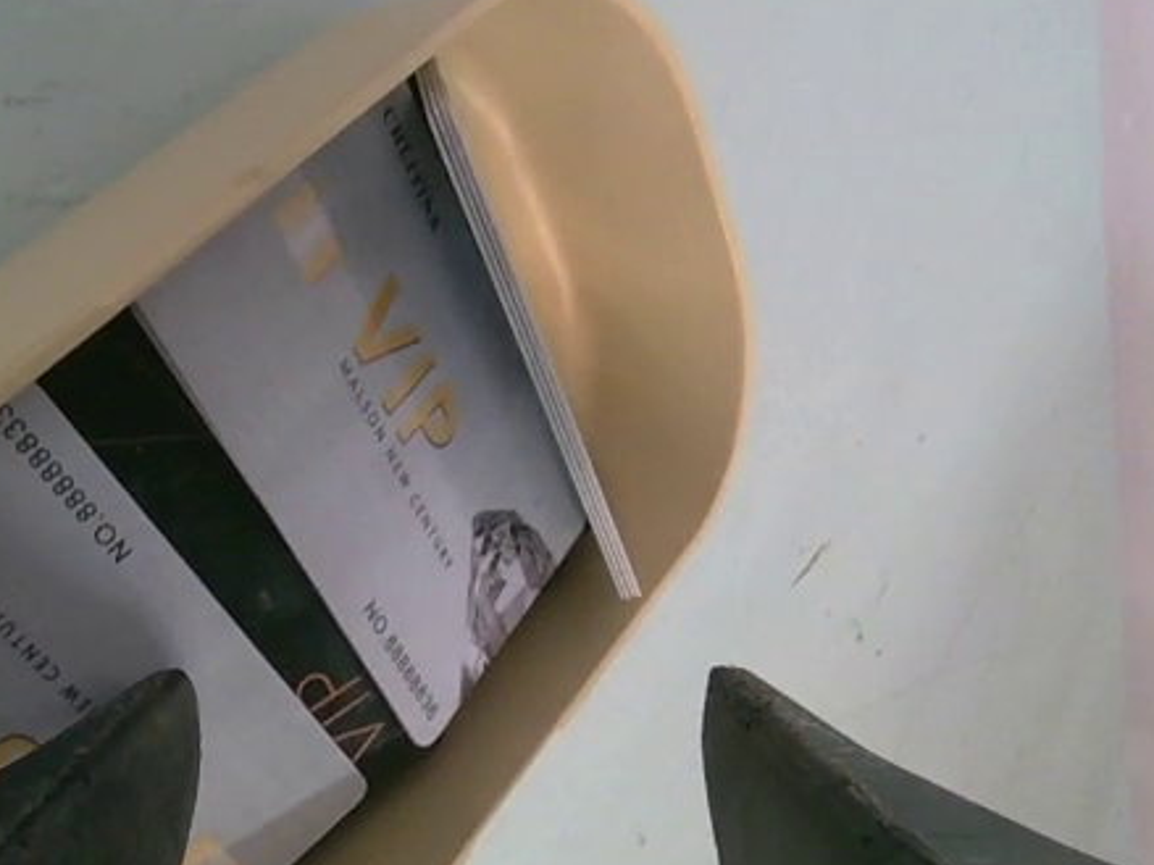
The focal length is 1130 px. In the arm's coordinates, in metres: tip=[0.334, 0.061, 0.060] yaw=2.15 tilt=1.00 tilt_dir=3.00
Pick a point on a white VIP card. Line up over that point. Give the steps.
White VIP card: at (332, 332)
Where the gripper would land: (337, 661)
Error right in the image ≈ -0.002 m
Error up in the image ≈ 0.047 m
Image right, in the arm's axes = (cos(yaw), sin(yaw)) = (cos(2.15), sin(2.15)) = (-0.547, 0.837)
Image up, in the arm's axes = (-sin(yaw), cos(yaw)) = (-0.837, -0.547)
Move = error right × image right + error up × image up = -0.002 × (-0.547, 0.837) + 0.047 × (-0.837, -0.547) = (-0.038, -0.027) m
Target = tip + move = (0.334, 0.061) + (-0.038, -0.027) = (0.296, 0.034) m
Length of the move = √((-0.038)² + (-0.027)²) = 0.047 m
Already lined up (within 0.02 m)? 0.047 ≥ 0.02, so no
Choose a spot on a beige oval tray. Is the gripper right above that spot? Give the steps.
Beige oval tray: at (579, 114)
Where the gripper would land: (337, 661)
Error right in the image ≈ 0.054 m
Error up in the image ≈ 0.082 m
Image right, in the arm's axes = (cos(yaw), sin(yaw)) = (cos(2.15), sin(2.15)) = (-0.547, 0.837)
Image up, in the arm's axes = (-sin(yaw), cos(yaw)) = (-0.837, -0.547)
Move = error right × image right + error up × image up = 0.054 × (-0.547, 0.837) + 0.082 × (-0.837, -0.547) = (-0.098, 0.000) m
Target = tip + move = (0.334, 0.061) + (-0.098, 0.000) = (0.236, 0.061) m
Length of the move = √((-0.098)² + 0.000²) = 0.098 m
Lined up (within 0.02 m)? 0.098 ≥ 0.02, so no
